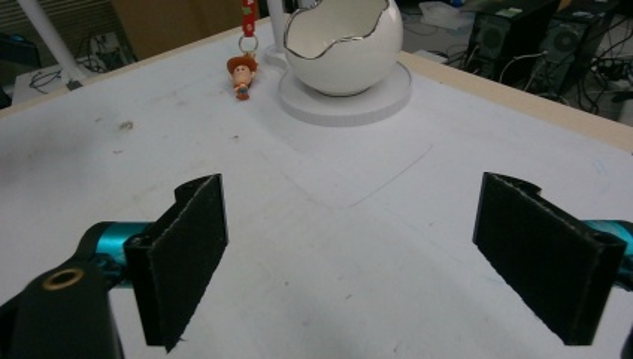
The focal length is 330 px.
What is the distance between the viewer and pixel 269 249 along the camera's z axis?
248 mm

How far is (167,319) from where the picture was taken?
6.7 cm

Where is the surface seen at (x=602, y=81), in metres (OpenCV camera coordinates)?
(1.290, -0.439, 1.453)

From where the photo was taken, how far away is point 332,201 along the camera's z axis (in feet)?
0.911

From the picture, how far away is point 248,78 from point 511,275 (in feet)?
1.341

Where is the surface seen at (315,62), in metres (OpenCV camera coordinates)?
(0.000, -0.118, 0.329)

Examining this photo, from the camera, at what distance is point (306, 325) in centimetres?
20.3

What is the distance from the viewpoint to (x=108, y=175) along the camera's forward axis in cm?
33.6

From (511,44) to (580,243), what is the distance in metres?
1.618

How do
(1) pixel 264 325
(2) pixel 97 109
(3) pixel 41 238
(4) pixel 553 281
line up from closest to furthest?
(4) pixel 553 281 < (1) pixel 264 325 < (3) pixel 41 238 < (2) pixel 97 109

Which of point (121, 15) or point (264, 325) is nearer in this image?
point (264, 325)

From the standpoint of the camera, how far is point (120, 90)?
1.589 ft

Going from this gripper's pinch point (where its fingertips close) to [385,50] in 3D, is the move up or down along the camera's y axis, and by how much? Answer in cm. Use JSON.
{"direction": "up", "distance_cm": 13.7}

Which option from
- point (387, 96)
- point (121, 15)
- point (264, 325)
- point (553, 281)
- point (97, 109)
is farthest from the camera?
point (121, 15)

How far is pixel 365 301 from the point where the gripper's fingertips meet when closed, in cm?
12.4

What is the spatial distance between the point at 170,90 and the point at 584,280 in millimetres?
503

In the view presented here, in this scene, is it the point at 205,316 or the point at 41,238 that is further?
the point at 41,238

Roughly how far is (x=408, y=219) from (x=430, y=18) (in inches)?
96.89

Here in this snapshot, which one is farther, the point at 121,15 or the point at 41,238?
the point at 121,15

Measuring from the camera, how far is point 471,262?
0.225 meters

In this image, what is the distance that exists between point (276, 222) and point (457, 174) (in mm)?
164

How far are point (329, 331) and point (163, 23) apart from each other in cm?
197.2

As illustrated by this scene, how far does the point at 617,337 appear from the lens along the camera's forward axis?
0.594ft

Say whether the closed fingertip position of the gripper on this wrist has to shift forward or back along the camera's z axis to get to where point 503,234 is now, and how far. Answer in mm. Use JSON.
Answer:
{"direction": "back", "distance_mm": 24}

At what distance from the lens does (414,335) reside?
0.629 ft

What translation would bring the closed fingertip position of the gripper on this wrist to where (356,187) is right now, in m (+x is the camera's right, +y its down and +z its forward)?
(0.026, 0.001, 0.175)

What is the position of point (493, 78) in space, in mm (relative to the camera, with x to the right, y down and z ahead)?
(792, -449, 1442)
